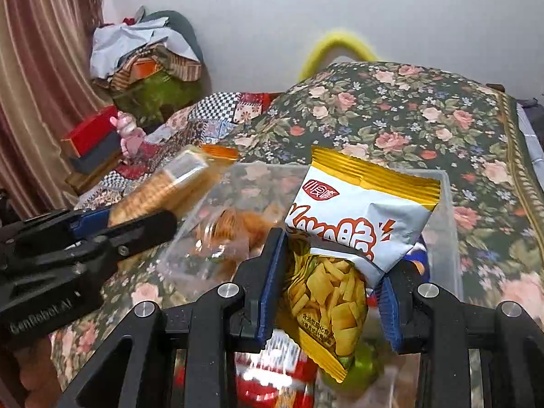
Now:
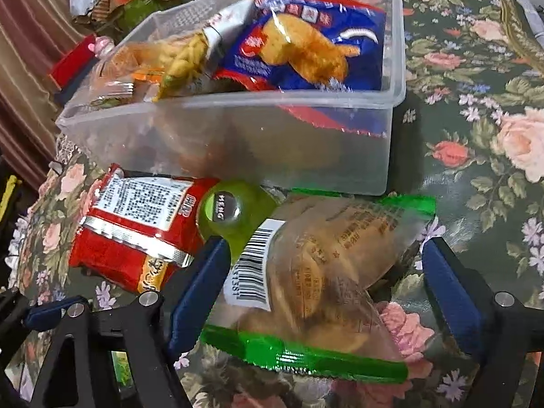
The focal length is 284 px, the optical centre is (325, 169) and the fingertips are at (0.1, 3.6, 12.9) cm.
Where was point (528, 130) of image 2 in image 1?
[520, 291]
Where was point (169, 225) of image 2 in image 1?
[294, 367]
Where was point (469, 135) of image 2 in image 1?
[483, 302]
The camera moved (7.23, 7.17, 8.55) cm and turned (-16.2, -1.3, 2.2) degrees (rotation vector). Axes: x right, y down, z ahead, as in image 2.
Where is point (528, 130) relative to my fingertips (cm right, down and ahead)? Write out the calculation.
Same point in image 1: (520, 291)
Lens distortion: too large to triangulate
Estimated depth: about 13.6 cm
Right of the camera: about 12.1 cm
Down from the camera: about -2.3 cm
Offset = (right, down, depth) - fingertips = (12.1, -2.3, 13.6) - (0.1, 3.6, 12.9) = (12.0, -5.9, 0.7) cm
Between the fingers? no
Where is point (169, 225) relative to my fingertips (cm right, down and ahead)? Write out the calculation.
Same point in image 1: (294, 367)
Lens distortion: too large to triangulate
Estimated depth: about 14.1 cm
Right of the camera: about -8.8 cm
Down from the camera: about 3.2 cm
Offset = (right, down, depth) - fingertips = (-8.8, 3.2, 14.1) - (0.1, 3.6, 12.9) = (-8.9, -0.4, 1.2) cm
Between the fingers? no
